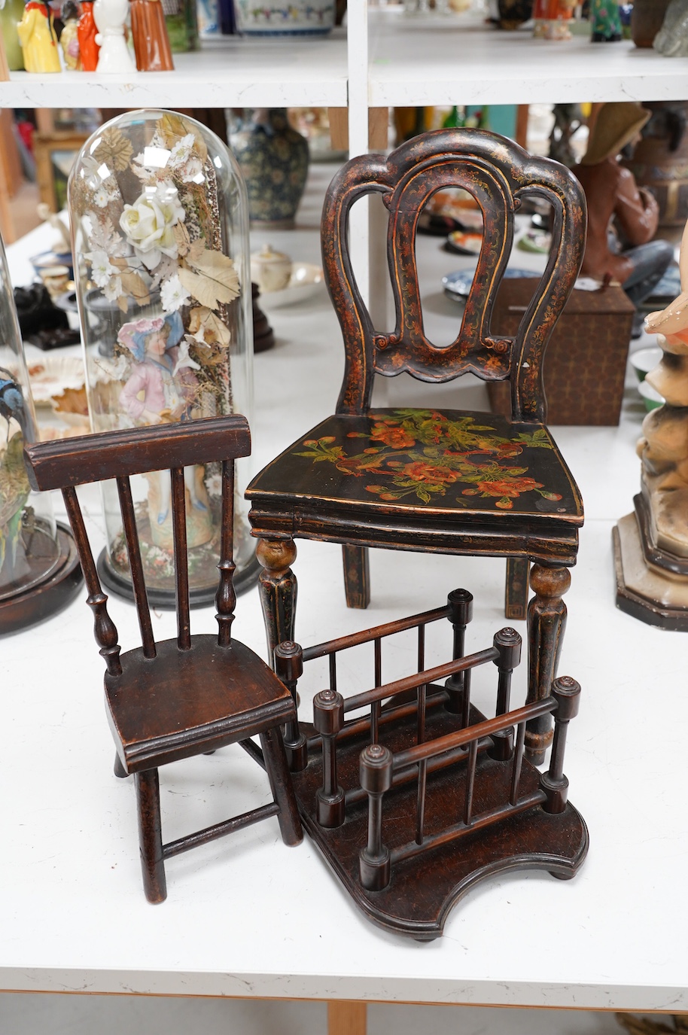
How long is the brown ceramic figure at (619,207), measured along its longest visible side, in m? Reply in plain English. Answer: About 0.27 meters.
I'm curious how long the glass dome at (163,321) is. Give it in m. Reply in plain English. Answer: It's 0.42 meters long.
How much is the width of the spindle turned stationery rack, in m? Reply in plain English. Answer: 0.22 meters
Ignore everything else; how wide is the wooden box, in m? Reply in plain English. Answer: I'd put it at 0.18 meters.
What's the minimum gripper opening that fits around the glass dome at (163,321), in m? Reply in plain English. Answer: Maybe 0.14 meters.
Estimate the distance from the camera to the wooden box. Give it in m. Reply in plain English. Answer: About 1.54 meters.
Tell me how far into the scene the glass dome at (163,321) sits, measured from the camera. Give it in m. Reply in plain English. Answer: It's about 1.24 meters away.
